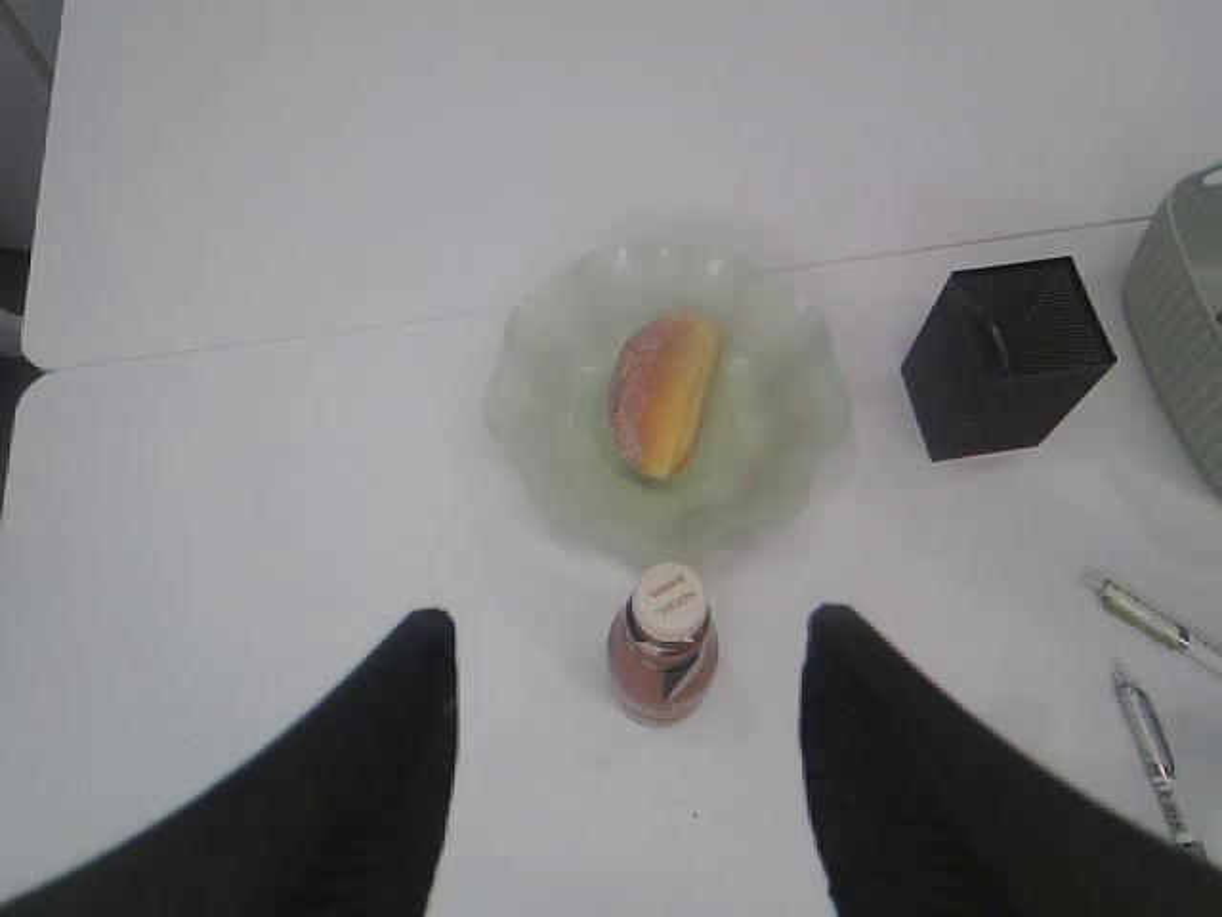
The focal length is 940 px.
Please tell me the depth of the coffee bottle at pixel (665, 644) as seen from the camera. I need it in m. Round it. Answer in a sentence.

The coffee bottle at pixel (665, 644) has a depth from the camera of 0.40 m.

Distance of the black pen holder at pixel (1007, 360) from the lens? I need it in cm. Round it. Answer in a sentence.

The distance from the camera to the black pen holder at pixel (1007, 360) is 51 cm.

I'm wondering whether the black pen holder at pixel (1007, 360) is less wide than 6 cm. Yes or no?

No

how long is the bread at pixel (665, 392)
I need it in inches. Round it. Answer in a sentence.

The estimate for the length of the bread at pixel (665, 392) is 4 in.

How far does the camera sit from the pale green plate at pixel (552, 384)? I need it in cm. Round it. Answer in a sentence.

The camera is separated from the pale green plate at pixel (552, 384) by 60 cm.

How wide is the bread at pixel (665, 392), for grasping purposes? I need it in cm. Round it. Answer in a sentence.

The bread at pixel (665, 392) measures 6 cm across.

